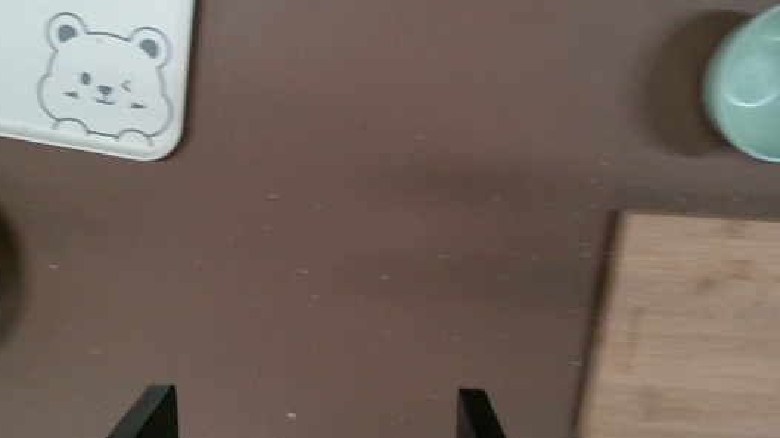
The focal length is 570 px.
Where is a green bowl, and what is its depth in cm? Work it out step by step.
Pixel: (774, 81)
Edge pixels: (764, 12), (764, 160)
Size in the image = 160 - 12 = 148 px
Real size ≈ 11.1 cm
Distance = focal length × real size / size in the image = 570 × 11.1 / 148 = 42.8 cm
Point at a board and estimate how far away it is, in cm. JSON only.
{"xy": [708, 335], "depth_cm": 51.5}
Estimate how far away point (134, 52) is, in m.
0.476
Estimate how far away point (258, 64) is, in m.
0.479
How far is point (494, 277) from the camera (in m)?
0.522
